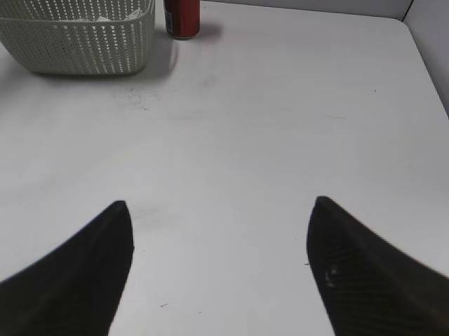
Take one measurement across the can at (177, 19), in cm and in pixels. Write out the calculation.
True span ≈ 5.2 cm
Edge pixels: (165, 19), (199, 19)
Apparent span = 199 - 165 = 34 px
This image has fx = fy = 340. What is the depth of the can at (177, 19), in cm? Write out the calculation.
Distance from the camera = focal length × true span / apparent span = 340 × 5.2 / 34 = 52.0 cm
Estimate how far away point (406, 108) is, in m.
0.469
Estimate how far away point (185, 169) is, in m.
0.388
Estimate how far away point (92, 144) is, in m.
0.406
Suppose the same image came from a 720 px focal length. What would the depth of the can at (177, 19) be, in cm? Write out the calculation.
Distance from the camera = focal length × true span / apparent span = 720 × 5.2 / 34 = 110.1 cm
